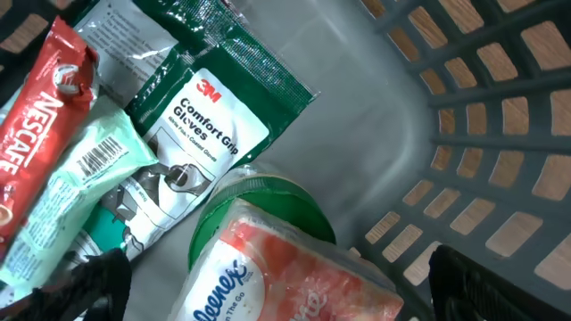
<question>how much further does the gripper need to advance to be level with the green lid
Give it in cm.</question>
<answer>3.1</answer>
<question>side-to-side offset of the green lid from fingertips
Give it in cm. Use signs: + is right.</question>
<answer>-0.5</answer>
